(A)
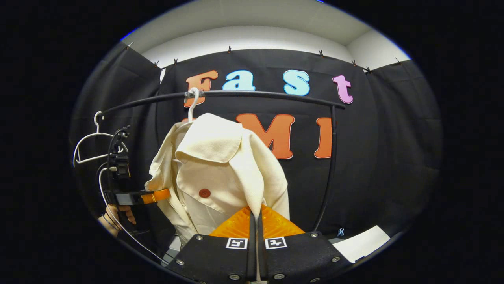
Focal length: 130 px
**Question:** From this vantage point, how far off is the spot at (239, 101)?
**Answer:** 81.4cm

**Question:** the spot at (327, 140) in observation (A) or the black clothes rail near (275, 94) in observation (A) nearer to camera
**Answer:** the black clothes rail near (275, 94) in observation (A)

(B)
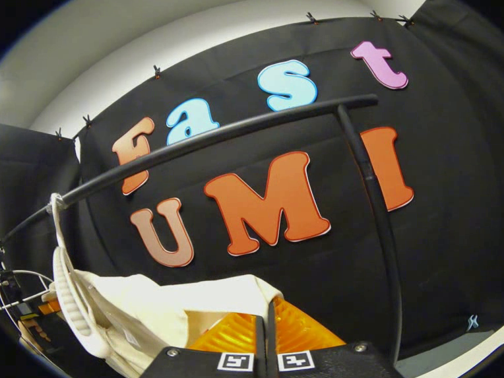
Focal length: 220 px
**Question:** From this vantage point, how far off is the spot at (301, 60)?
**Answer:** 70.2cm

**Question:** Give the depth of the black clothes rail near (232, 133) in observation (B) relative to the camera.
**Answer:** 22.6cm

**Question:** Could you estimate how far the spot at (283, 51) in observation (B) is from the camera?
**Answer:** 72.6cm

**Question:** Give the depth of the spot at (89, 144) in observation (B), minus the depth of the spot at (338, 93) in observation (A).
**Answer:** 23.0cm

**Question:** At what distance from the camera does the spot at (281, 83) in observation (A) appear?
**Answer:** 80.3cm

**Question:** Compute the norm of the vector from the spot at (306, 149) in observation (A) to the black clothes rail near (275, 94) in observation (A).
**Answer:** 59.1cm

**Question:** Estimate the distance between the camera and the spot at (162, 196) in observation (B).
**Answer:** 80.3cm

